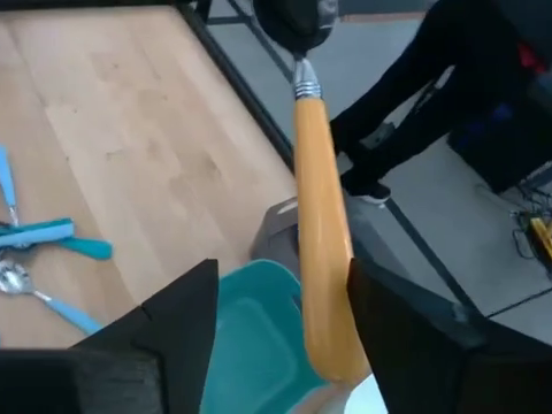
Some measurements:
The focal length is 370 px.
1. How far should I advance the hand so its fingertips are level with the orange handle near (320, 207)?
1.4 cm
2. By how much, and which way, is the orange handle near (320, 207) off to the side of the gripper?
1.2 cm to the right
